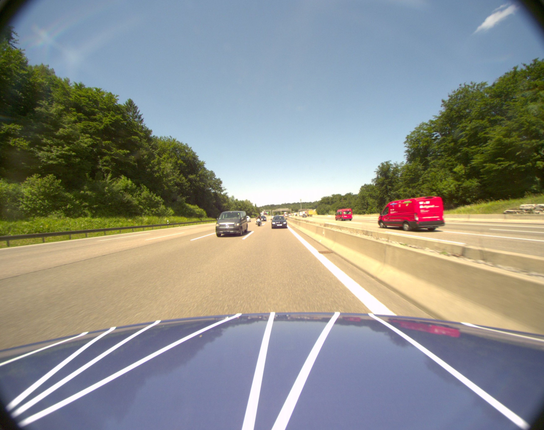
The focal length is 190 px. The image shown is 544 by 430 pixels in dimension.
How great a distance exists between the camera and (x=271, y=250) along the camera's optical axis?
353 inches

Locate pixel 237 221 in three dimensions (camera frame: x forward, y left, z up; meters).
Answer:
(14.38, 2.69, -0.34)

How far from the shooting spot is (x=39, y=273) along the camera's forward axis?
6199 mm

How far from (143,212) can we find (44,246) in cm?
2219

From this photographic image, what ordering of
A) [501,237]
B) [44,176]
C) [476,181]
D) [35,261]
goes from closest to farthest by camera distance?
[35,261] < [501,237] < [44,176] < [476,181]

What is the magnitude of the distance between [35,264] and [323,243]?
38.7 ft

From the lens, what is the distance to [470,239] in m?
10.5

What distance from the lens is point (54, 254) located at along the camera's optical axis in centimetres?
983

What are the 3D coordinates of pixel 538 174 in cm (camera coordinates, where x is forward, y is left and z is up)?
(2517, -3499, 566)

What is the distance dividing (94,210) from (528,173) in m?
58.1

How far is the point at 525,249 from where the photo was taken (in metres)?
7.37

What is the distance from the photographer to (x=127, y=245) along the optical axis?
1207 cm

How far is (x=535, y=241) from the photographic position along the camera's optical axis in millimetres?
8900

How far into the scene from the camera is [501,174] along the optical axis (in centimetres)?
2733

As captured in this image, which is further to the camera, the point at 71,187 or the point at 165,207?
the point at 165,207

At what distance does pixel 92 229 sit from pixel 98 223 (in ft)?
4.96

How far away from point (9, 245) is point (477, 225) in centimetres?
3141

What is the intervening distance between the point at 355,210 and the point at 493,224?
2342cm

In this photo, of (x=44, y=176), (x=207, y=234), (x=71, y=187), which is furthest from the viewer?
(x=71, y=187)

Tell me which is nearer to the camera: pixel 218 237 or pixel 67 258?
pixel 67 258

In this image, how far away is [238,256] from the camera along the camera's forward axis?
307 inches

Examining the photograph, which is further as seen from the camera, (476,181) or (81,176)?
(476,181)

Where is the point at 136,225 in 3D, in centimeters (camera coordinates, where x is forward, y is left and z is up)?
(2932, 2096, -133)
